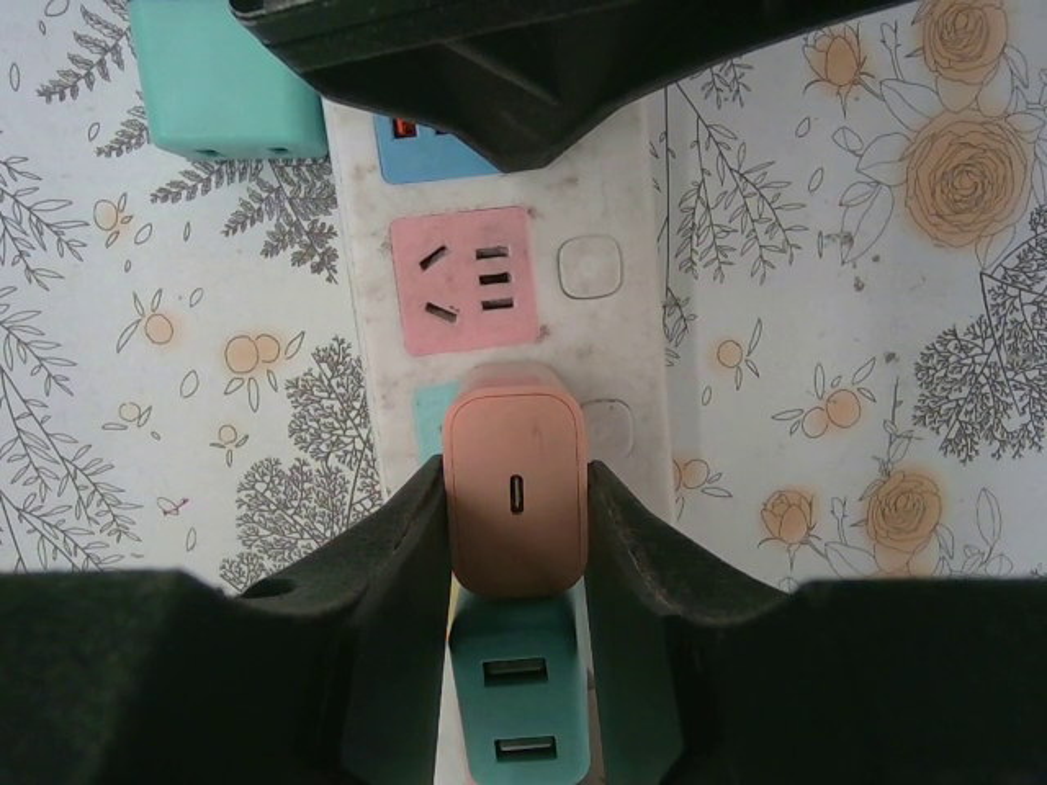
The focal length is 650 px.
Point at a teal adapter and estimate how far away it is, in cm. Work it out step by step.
Pixel: (517, 666)
Endpoints: (457, 690), (586, 684)
Size in the image = √((586 − 457)² + (690 − 684)²) = 129 px
True size ≈ 2.6 cm
Distance from the camera = focal length × true size ÷ size in the image = 650 × 2.6 ÷ 129 = 13.1 cm
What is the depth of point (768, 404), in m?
0.203
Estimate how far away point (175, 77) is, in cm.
15.1
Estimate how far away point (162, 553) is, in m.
0.196
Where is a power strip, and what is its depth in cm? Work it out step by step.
Pixel: (529, 265)
Endpoints: (358, 320), (660, 300)
Size in the image = √((660 − 358)² + (320 − 300)²) = 303 px
True size ≈ 7.6 cm
Distance from the camera = focal length × true size ÷ size in the image = 650 × 7.6 ÷ 303 = 16.3 cm
